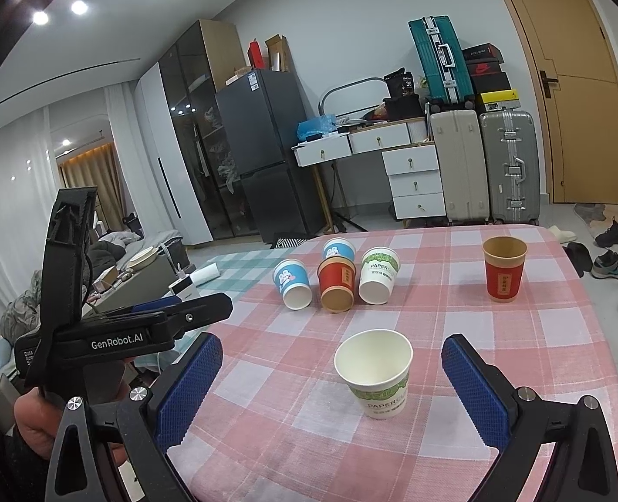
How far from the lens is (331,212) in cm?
225.9

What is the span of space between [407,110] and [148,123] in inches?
113.64

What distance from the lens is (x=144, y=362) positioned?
2.855 feet

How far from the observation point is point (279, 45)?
1933 mm

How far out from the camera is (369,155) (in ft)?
6.911

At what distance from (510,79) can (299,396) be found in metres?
2.304

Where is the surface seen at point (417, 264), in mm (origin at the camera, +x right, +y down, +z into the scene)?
(219, 26, 511)

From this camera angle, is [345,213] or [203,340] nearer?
[203,340]

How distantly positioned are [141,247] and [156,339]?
80.59 inches

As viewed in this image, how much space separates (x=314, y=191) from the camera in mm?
2218

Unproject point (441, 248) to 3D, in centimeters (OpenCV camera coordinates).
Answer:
(29.0, -0.8, 53.7)

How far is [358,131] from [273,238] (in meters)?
1.179

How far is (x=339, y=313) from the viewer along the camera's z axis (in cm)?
44.9

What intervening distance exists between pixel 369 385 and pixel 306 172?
6.800 feet

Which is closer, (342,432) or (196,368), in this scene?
(196,368)

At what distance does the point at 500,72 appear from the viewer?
1060mm

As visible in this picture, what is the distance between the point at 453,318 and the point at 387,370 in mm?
160

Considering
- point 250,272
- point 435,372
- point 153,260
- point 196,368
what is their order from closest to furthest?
point 196,368 → point 435,372 → point 250,272 → point 153,260

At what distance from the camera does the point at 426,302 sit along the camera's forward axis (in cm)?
39.8

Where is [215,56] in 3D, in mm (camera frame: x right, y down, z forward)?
(-922, -1834, 1917)

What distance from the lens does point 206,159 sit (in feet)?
8.055

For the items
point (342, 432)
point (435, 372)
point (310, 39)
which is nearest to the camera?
point (342, 432)

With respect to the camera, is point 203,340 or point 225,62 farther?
point 225,62
